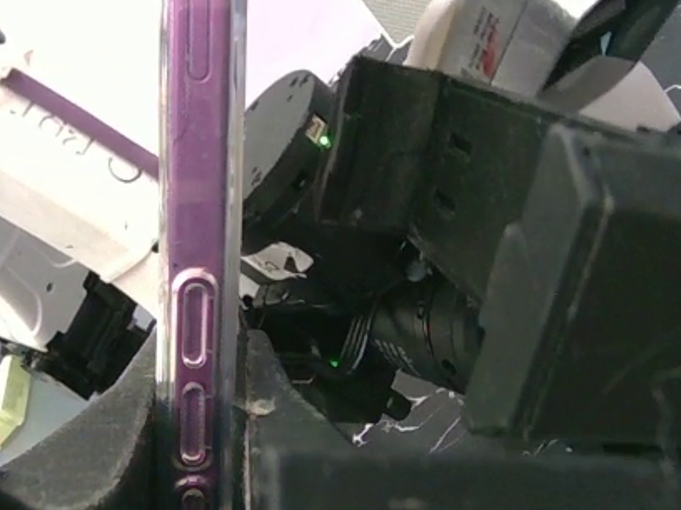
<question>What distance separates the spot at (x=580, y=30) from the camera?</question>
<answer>Close to 128 mm.</answer>
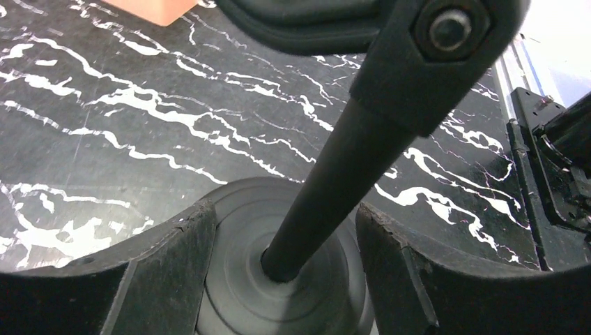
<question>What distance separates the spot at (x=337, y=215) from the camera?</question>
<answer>Close to 91 mm.</answer>
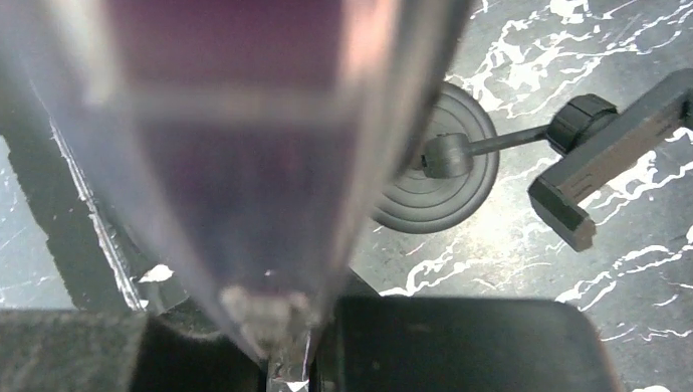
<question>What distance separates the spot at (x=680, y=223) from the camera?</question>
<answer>Close to 318 mm.</answer>
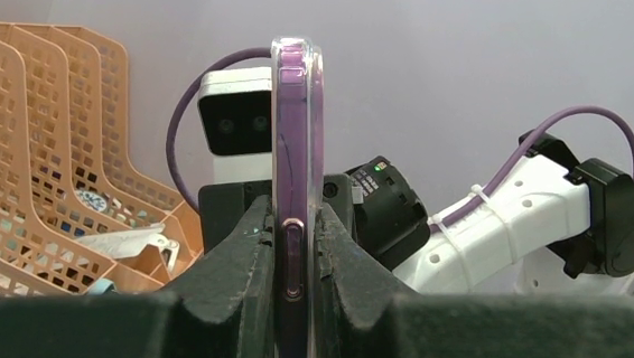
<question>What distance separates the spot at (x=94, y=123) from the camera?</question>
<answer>Close to 690 mm.</answer>
